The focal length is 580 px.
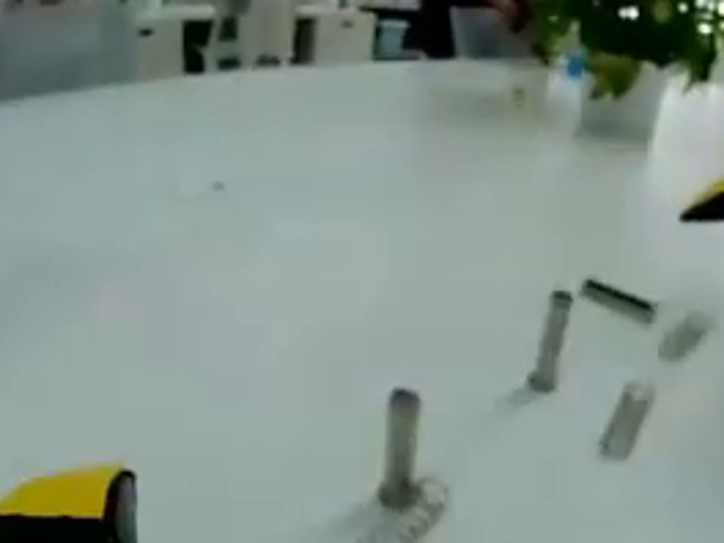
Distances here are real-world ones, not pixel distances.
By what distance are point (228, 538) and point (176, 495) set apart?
34 millimetres

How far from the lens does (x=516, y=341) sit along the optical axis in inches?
13.69

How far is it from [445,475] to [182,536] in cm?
12.0

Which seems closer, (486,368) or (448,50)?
(486,368)

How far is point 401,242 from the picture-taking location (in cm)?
46.5

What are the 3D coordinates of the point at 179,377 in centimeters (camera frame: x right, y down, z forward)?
(-10.2, 5.8, 30.8)

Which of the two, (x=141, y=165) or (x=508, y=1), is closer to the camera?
(x=141, y=165)

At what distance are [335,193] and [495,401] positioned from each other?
309mm

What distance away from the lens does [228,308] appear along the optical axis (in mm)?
372

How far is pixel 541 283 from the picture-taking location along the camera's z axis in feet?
1.354

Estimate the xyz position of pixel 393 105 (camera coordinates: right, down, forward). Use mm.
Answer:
(47, -271, 928)

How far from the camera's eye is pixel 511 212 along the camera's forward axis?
1.752ft

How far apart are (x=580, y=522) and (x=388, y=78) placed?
3.454ft

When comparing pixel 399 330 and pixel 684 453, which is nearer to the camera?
pixel 684 453

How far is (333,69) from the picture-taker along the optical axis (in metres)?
1.218

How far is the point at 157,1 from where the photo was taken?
2.972 m

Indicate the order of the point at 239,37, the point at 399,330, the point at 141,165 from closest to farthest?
the point at 399,330
the point at 141,165
the point at 239,37

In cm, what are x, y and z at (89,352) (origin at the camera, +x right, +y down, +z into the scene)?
(-16.4, 5.0, 31.8)

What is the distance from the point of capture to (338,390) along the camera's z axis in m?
0.306

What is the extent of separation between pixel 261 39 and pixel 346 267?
2.600 m

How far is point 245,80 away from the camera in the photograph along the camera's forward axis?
1.061 meters

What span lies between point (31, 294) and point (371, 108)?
25.57 inches

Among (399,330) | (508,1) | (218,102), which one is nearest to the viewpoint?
(399,330)
